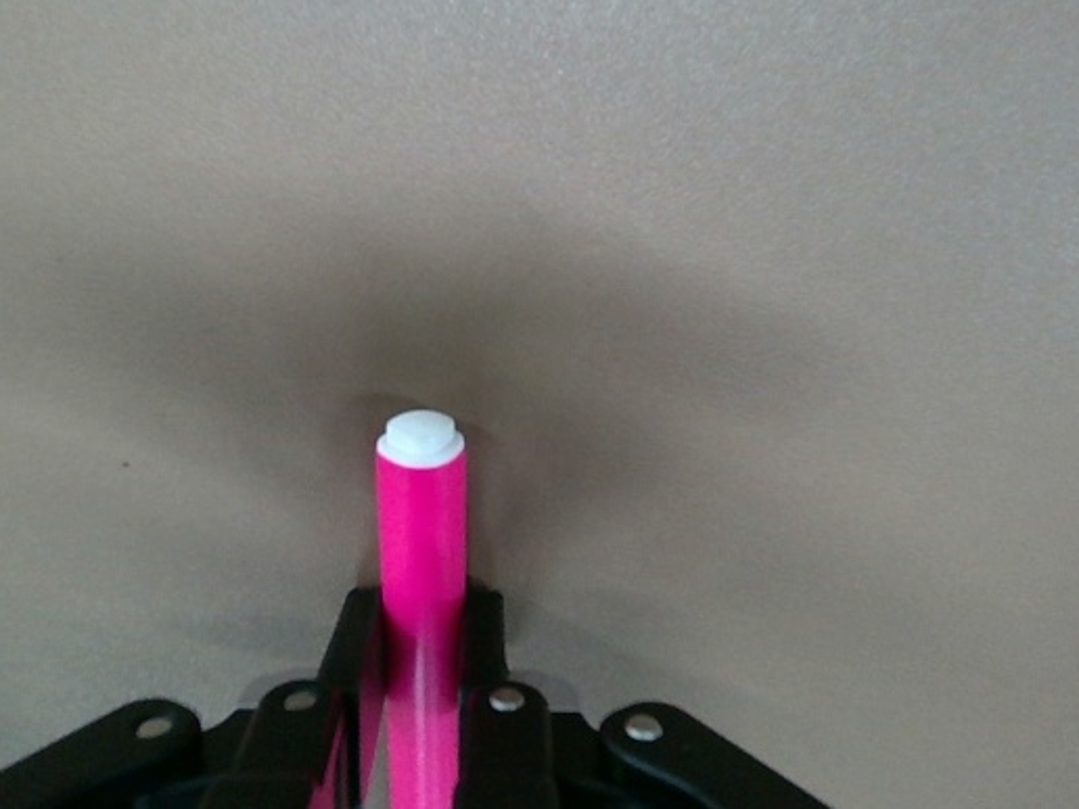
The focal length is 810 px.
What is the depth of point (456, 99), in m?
0.129
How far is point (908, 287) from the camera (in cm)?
13.8
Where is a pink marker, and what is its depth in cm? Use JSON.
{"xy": [421, 450], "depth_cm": 13.1}
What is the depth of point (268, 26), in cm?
12.5
